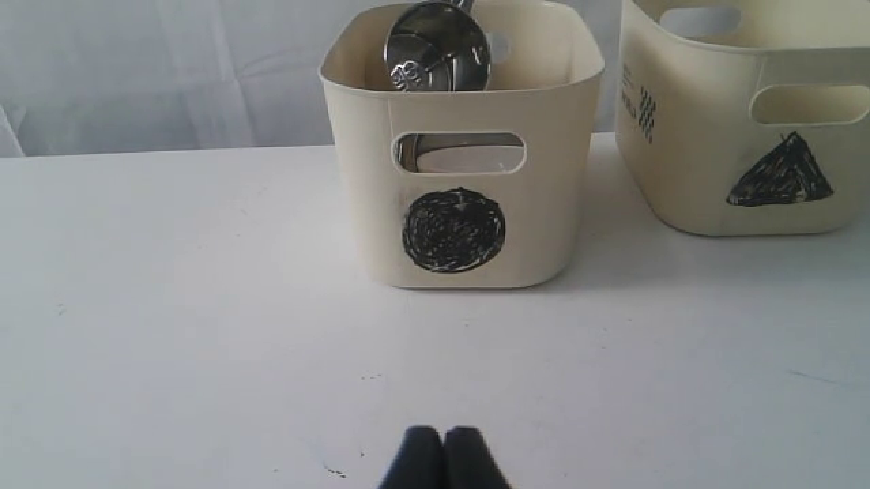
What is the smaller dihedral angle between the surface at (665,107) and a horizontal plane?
87°

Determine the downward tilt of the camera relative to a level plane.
30°

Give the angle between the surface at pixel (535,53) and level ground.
87°

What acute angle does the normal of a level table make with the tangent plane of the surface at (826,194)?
5°

